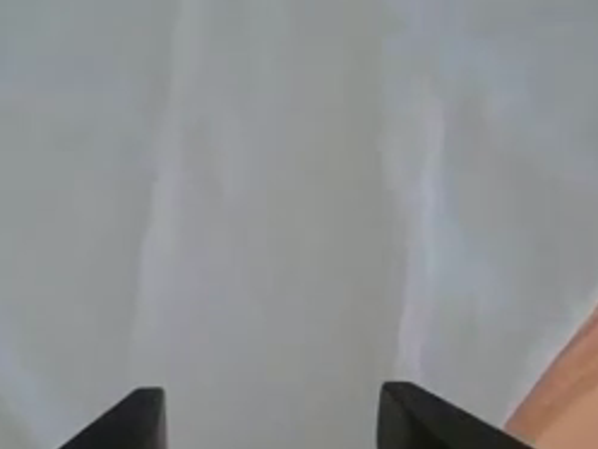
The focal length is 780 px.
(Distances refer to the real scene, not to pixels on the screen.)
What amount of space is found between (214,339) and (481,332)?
4.16 inches

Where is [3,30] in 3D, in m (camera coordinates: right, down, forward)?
(-0.111, -0.073, 0.287)

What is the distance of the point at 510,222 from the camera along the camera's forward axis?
12.60 inches

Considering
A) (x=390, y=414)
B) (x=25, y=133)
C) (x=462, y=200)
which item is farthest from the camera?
(x=462, y=200)

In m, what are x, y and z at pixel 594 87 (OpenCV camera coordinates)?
(0.114, -0.053, 0.328)

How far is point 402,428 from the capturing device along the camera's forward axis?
0.10 meters

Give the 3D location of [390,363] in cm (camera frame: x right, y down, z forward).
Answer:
(3.5, 5.5, 31.0)

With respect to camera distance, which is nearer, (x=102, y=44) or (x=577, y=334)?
(x=102, y=44)

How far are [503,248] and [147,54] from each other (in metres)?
0.16

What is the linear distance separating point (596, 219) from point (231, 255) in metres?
0.15

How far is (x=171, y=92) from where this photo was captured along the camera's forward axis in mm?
297

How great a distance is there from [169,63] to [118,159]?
4.1 centimetres

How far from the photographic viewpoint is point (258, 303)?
0.30 metres

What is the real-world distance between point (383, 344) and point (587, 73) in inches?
5.26

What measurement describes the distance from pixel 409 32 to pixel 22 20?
0.15 meters

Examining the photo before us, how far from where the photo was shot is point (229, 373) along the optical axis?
298 millimetres

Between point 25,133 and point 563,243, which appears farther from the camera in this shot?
point 563,243

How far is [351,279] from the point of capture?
30.8 cm

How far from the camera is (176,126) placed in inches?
11.70

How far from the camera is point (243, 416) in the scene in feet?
0.98

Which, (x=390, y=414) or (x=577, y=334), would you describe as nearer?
(x=390, y=414)

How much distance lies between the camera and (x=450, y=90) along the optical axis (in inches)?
12.48

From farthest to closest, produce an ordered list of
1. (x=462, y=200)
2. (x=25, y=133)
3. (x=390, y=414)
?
(x=462, y=200) > (x=25, y=133) > (x=390, y=414)
